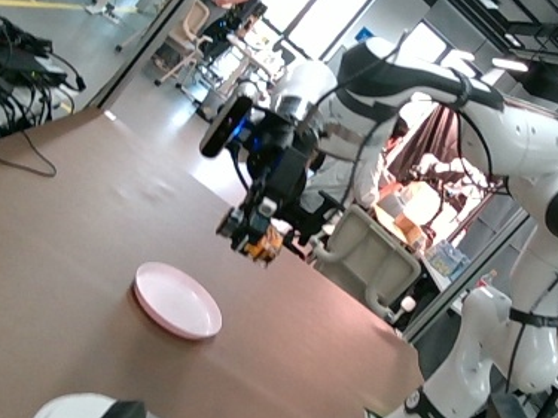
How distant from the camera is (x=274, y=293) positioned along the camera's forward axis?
1488mm

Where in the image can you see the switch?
(261, 247)

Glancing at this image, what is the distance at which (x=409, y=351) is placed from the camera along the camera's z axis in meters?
1.830

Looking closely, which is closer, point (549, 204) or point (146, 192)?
point (549, 204)

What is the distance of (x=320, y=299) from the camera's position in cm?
167.2

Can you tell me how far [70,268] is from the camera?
1.012 m

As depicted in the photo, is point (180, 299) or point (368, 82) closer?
point (368, 82)

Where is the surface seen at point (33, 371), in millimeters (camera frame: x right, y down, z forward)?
(-307, 205, 781)

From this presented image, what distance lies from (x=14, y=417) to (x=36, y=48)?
109.9cm

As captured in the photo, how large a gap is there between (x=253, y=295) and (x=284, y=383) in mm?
285

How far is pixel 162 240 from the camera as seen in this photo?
1.319 metres

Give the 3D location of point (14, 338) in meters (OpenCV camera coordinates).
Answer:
(-0.340, 0.168, 0.804)

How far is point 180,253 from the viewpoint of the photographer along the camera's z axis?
1319 mm

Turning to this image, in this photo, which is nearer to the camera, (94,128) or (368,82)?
(368,82)

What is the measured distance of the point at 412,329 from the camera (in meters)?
1.869

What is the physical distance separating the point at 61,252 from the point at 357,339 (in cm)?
87.8

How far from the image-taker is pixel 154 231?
4.348ft

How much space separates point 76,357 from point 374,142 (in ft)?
1.677

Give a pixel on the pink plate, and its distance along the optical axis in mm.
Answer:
[177,301], 1114 mm
